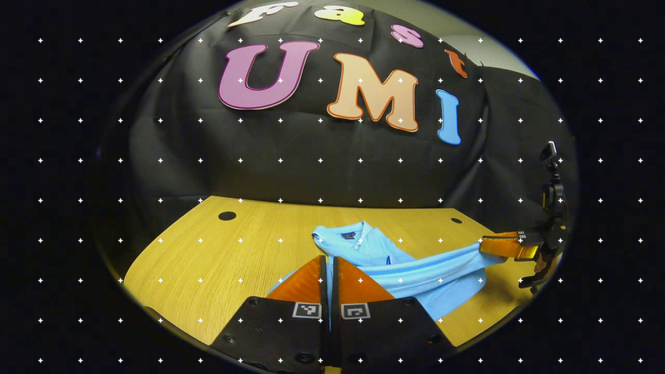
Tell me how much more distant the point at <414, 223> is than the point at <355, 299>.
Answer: around 39.7 centimetres
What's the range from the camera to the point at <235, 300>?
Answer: around 15.9 centimetres
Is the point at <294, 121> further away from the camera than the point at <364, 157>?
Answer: no
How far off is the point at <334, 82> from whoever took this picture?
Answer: around 40.9 centimetres
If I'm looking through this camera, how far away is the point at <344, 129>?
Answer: around 46.7 centimetres
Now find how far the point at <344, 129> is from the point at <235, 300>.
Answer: around 53.0 centimetres
